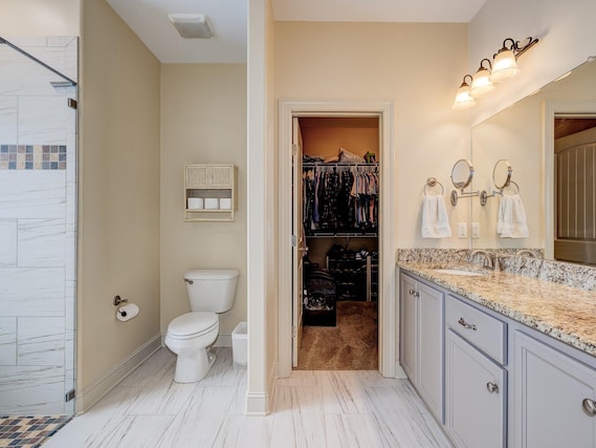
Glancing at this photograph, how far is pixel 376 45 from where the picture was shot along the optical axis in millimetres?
2219

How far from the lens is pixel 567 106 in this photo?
1.39 meters

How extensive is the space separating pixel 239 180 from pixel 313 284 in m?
1.40

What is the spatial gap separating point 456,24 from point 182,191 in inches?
107

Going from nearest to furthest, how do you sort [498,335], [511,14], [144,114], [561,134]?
[498,335] < [561,134] < [511,14] < [144,114]

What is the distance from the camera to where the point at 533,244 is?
164 cm

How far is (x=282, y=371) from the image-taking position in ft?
7.19

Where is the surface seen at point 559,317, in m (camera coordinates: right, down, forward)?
(0.85, 0.30, 0.88)

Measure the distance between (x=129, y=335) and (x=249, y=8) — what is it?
8.12 ft

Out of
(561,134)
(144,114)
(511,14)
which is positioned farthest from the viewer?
(144,114)

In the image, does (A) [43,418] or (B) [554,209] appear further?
(A) [43,418]

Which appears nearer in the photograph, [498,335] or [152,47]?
[498,335]

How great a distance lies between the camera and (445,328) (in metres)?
1.48

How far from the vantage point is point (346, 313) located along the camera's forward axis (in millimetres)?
3697

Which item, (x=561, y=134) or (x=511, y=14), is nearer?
(x=561, y=134)

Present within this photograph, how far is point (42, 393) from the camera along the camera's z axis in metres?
1.80

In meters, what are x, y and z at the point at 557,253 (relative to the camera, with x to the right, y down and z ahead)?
(1.40, 0.16, 1.47)

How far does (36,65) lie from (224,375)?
94.6 inches

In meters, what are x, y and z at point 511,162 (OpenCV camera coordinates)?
(1.39, -0.40, 1.79)

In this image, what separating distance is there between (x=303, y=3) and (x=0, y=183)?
7.52ft

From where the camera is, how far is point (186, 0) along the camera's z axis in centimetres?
201

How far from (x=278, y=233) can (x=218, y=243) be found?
0.83m

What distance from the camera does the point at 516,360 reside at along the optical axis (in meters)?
0.97
